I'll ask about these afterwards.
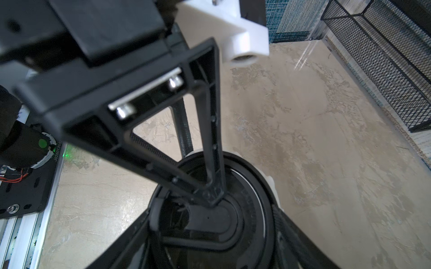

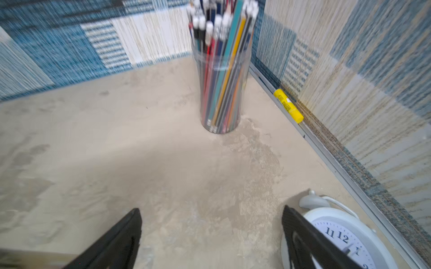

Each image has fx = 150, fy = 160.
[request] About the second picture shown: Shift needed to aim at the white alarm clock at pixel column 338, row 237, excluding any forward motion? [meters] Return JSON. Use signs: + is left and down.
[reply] {"left_m": -0.150, "down_m": 0.099}
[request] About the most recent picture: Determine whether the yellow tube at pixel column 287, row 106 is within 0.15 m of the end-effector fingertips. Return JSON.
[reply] {"estimate": false}
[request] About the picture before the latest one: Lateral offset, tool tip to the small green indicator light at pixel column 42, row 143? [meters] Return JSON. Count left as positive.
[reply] {"left_m": 0.299}
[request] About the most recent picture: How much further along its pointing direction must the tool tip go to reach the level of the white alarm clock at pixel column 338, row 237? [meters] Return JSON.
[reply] {"estimate_m": 0.049}
